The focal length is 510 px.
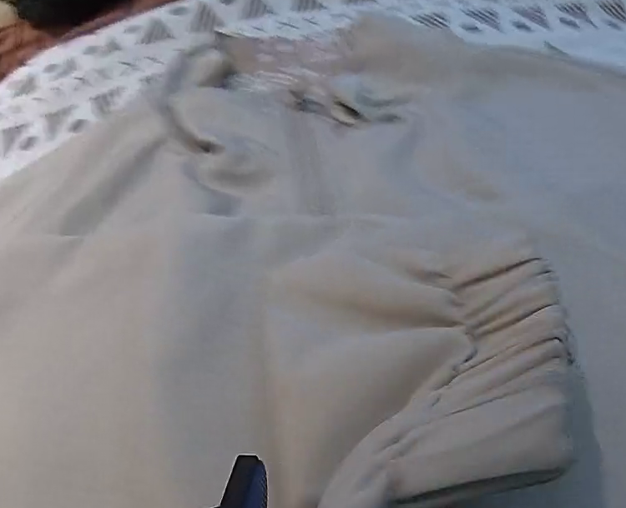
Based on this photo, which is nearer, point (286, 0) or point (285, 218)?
point (285, 218)

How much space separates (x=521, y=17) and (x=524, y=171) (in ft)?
0.730

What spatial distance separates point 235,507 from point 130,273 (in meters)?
0.152

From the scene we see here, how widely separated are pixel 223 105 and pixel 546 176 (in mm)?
180

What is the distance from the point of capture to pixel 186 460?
155 mm

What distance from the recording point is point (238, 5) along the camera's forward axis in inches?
16.39

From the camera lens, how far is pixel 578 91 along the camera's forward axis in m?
0.278

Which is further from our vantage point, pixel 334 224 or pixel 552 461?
pixel 334 224

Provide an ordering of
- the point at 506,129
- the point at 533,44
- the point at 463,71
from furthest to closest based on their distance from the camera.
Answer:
the point at 533,44, the point at 463,71, the point at 506,129

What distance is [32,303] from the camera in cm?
22.1

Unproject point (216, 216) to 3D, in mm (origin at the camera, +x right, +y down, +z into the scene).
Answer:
(-45, -18, 236)

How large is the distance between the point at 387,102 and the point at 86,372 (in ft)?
0.687

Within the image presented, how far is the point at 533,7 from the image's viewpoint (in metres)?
0.379

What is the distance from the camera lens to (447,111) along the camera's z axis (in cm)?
27.0

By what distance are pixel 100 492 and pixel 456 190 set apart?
19.2 centimetres

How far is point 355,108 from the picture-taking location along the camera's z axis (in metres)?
0.280

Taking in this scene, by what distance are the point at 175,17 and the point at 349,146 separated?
26.4 cm

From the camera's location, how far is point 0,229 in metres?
0.271

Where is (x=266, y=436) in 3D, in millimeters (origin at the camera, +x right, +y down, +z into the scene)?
(-15, 59, 158)

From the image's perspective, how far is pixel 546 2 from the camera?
1.253 feet

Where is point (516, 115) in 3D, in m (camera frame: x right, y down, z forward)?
(0.111, -0.080, 0.262)

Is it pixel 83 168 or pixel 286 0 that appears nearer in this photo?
pixel 83 168

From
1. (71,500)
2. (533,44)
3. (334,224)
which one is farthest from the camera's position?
(533,44)
